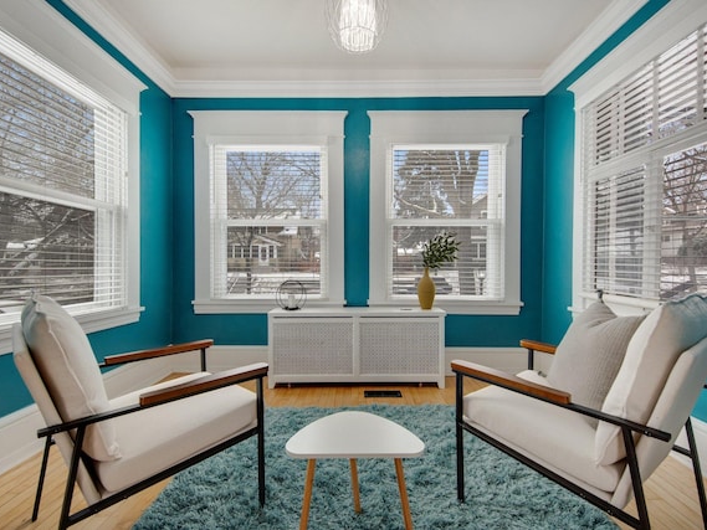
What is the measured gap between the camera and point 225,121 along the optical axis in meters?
3.41

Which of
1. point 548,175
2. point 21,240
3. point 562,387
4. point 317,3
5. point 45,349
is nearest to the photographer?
point 45,349

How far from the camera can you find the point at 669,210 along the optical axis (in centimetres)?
212

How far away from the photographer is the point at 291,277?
3512 millimetres

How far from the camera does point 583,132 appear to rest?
2911mm

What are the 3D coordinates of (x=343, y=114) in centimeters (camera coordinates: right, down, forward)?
(-10, -143, 341)

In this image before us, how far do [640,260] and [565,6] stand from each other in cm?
184

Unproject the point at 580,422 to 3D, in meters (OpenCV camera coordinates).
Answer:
(0.88, 0.61, 1.40)

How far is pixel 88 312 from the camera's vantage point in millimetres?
2443

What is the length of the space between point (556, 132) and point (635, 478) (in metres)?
3.02

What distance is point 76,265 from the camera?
7.87ft

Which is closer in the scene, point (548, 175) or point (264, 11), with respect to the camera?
point (264, 11)

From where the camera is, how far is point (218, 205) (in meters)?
3.48

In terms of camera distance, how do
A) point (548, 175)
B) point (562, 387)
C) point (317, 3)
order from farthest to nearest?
point (548, 175), point (317, 3), point (562, 387)

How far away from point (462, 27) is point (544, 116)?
1.25 metres

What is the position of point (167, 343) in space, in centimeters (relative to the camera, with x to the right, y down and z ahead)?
(-178, 75, 340)

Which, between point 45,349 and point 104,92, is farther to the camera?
point 104,92

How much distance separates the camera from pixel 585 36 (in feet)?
9.09

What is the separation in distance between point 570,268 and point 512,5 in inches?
81.0

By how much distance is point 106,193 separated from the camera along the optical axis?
8.83 ft

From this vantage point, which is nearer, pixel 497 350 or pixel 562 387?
pixel 562 387

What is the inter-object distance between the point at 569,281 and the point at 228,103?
138 inches

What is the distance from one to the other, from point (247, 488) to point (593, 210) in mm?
3019
